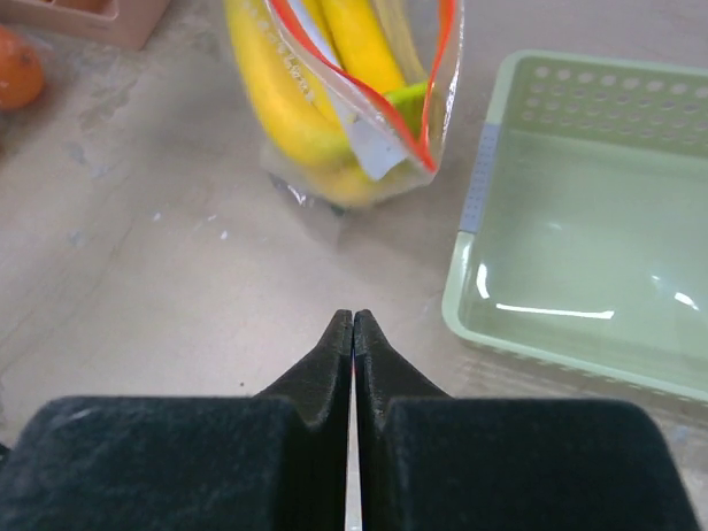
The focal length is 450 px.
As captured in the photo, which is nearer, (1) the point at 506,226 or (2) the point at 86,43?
(1) the point at 506,226

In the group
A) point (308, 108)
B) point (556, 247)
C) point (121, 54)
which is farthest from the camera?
point (121, 54)

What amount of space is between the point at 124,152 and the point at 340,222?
0.777ft

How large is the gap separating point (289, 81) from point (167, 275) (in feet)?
0.686

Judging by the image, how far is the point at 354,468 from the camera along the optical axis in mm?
91

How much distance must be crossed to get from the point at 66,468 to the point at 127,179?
1.513 feet

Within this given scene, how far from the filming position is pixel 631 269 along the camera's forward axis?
0.336 metres

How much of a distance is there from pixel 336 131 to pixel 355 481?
0.217 meters

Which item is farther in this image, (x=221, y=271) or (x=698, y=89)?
(x=221, y=271)

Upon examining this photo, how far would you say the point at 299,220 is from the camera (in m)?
0.394

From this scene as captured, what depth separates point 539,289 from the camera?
342mm

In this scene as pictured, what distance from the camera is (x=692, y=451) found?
29.5cm

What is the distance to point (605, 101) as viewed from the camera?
32.9 cm

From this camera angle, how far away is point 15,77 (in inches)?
17.33

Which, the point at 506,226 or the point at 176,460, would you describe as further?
the point at 506,226

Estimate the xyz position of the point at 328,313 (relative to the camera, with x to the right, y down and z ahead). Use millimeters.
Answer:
(-21, 38, 364)

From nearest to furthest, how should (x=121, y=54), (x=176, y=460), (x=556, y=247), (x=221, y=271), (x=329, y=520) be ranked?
(x=176, y=460)
(x=329, y=520)
(x=556, y=247)
(x=221, y=271)
(x=121, y=54)

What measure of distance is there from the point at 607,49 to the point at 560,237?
189 millimetres

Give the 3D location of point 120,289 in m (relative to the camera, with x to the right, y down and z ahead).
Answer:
(-0.208, 0.021, 0.400)

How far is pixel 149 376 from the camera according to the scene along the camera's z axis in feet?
1.215

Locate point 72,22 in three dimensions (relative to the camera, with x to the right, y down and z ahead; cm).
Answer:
(-29.9, -25.9, 48.1)

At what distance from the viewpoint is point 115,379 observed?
1.227 ft

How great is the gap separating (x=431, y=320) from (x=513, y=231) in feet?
0.318
